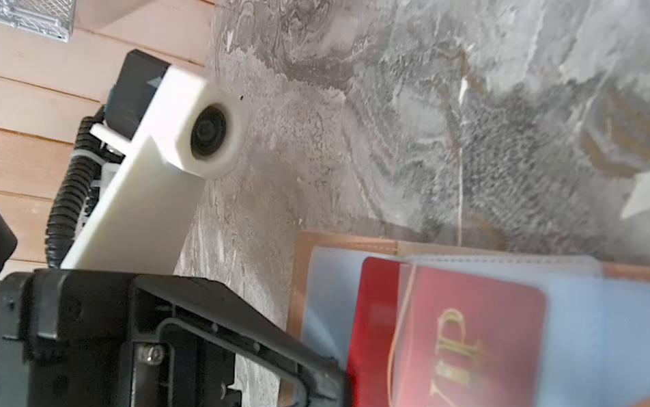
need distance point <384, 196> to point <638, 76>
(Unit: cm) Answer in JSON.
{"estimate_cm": 8.6}
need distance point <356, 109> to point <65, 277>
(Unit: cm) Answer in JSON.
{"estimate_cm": 12.8}
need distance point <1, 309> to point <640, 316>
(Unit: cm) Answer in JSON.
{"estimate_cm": 15.6}
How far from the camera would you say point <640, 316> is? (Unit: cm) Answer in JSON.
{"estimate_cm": 8.1}
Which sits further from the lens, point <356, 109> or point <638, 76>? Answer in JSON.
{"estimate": "point <356, 109>"}
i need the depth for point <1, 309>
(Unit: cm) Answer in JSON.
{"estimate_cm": 12.7}
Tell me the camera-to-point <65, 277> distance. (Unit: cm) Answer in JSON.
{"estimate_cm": 12.6}
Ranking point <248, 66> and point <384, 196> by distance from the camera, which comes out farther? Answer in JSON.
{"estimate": "point <248, 66>"}
